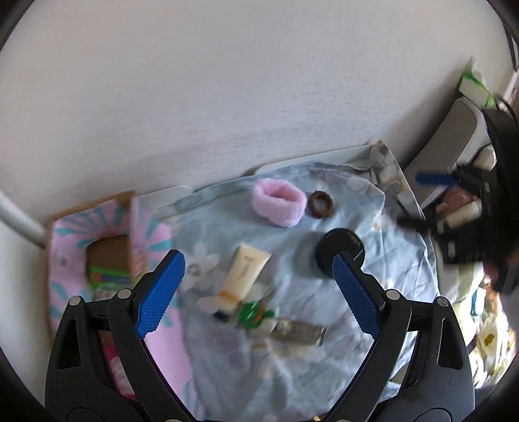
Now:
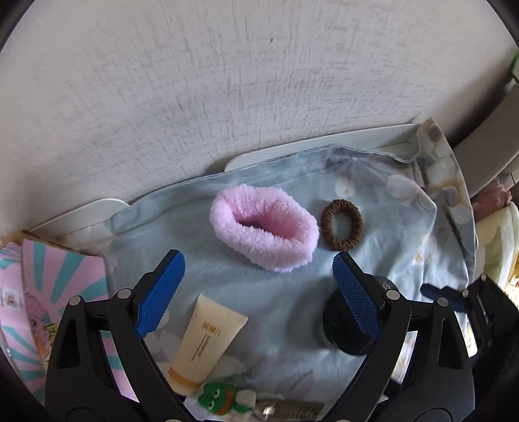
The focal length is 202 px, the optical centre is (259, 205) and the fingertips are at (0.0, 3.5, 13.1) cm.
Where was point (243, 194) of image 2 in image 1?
[268, 182]
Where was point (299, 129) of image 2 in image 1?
[294, 152]
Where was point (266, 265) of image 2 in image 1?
[280, 221]
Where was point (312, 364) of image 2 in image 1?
[312, 289]
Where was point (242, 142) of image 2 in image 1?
[264, 159]
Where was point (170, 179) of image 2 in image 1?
[224, 177]
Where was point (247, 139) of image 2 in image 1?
[267, 157]
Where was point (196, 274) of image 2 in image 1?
[237, 231]
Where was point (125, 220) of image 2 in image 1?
[188, 202]
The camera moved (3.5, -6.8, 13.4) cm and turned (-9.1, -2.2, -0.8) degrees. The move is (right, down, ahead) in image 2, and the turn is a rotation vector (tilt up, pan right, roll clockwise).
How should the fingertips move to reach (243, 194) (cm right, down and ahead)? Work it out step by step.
Match in image 1: (268, 182)
Lens distortion: small
Corrected for the turn = (268, 182) rotated by (9.1, 2.2, 0.8) degrees = (277, 149)
Shift in y = 149 - 194 = -45 px
Pixels from centre = 149 - 205 = -56 px
Depth = (focal length · move down - pixels from centre · move ahead) / shift = (202 · (-6.8) - (-56) · 13.4) / (-45) = (-1373.6 - (-750.4)) / (-45) = -623.2 / (-45) = 13.8 cm
Right of the camera = (x - centre x) · depth / focal length = (243 - 259) · 13.8 / 202 = -1.1 cm
Down from the camera = (y - centre y) · depth / focal length = (194 - 205) · 13.8 / 202 = -0.8 cm
From the fingertips = (right, down, depth) - fingertips = (-1.1, -0.8, 13.8) - (0.0, 3.5, 13.1) = (-1.1, -4.3, 0.7) cm
Between the fingers? no
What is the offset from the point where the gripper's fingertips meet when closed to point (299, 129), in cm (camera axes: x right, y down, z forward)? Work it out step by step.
Match in image 1: (294, 152)
Lens distortion: too large to triangulate
Depth by eye ≈ 16.8 cm
Right of the camera ≈ 3.5 cm
Down from the camera ≈ -6.8 cm
From the fingertips = (right, down, depth) - fingertips = (3.5, -6.8, 16.8) - (0.0, 3.5, 13.1) = (3.5, -10.3, 3.7) cm
Between the fingers? no
